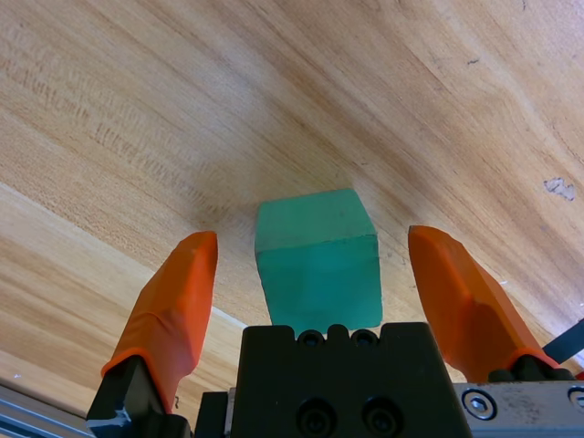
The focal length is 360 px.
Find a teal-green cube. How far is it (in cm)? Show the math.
Pixel: (317, 253)
Edge pixels: (258, 270), (378, 255)
Size in pixels = √((378 - 258)² + (270 - 255)²) = 121 px
True size ≈ 4.0 cm
Distance = focal length · true size / size in pixels = 360 · 4.0 / 121 = 11.9 cm
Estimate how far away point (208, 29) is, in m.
0.123
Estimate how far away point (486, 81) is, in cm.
13.4
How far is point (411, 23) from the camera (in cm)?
12.5
